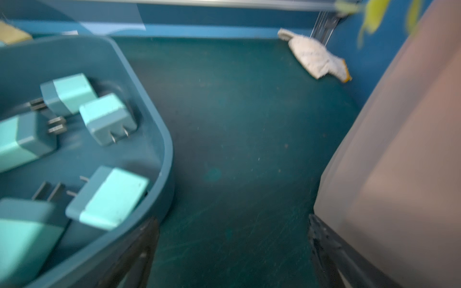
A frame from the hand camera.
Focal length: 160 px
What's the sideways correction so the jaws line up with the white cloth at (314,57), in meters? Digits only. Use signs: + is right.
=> 0.167
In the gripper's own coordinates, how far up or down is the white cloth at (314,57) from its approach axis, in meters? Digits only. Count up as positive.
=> 0.076
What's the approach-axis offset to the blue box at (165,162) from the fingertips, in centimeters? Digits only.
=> 3.5
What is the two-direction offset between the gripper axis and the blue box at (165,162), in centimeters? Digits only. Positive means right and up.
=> -5.2, 2.1
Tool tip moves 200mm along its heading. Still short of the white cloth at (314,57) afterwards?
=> Yes
